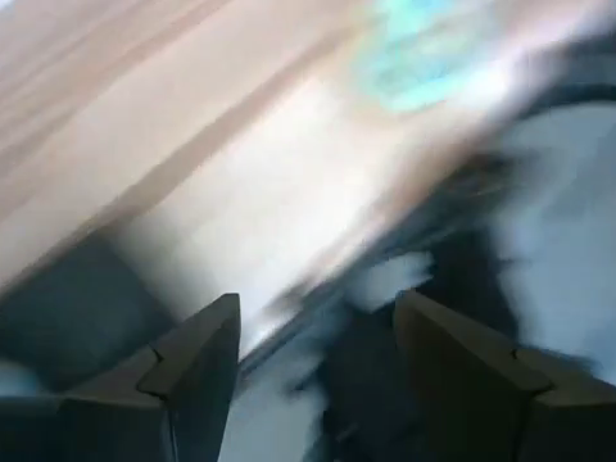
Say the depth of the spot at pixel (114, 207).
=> Depth: 21.4 centimetres.
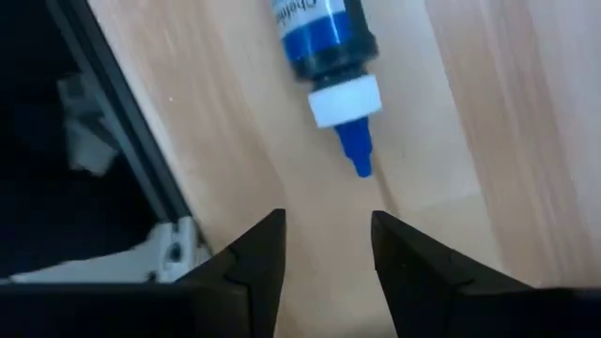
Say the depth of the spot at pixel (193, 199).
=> Depth: 16.3 centimetres.
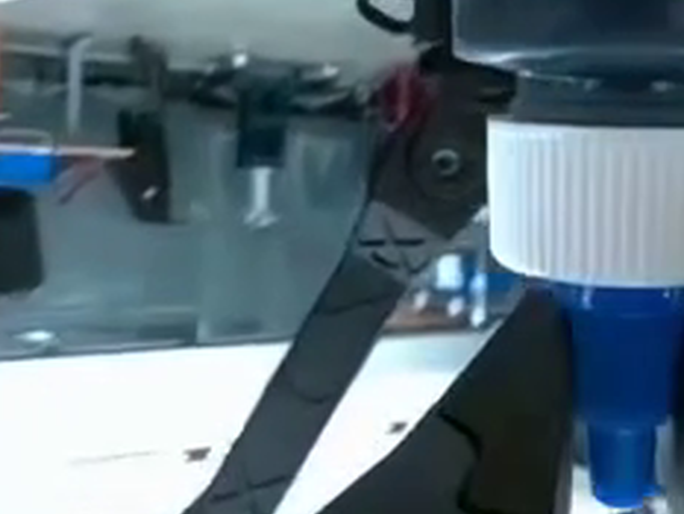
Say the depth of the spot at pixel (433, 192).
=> Depth: 46.2 centimetres.
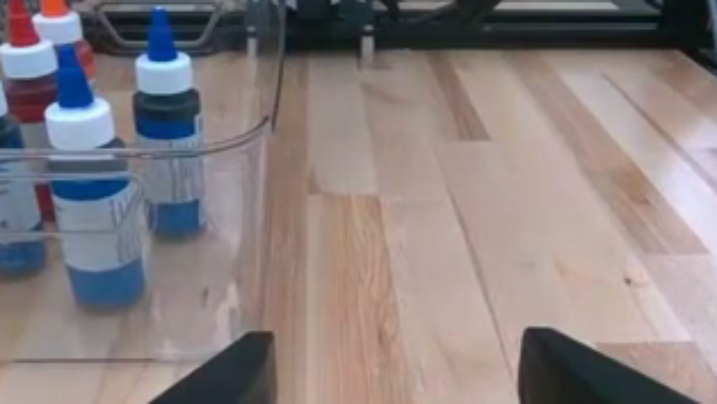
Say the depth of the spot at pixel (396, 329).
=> Depth: 35.2 centimetres.
